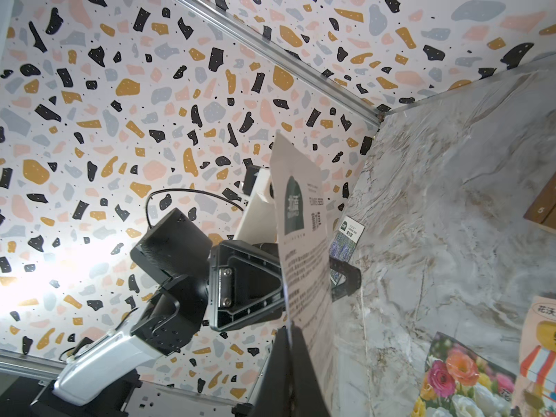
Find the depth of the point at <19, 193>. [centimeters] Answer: Close to 66 centimeters.
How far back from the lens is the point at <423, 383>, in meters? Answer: 0.29 meters from the camera.
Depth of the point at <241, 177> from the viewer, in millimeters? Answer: I'd estimate 713 millimeters.
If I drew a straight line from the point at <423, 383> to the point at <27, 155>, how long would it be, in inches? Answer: Close to 38 inches.
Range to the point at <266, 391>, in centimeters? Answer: It's 6 centimeters away.
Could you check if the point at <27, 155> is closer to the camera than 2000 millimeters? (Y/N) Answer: Y
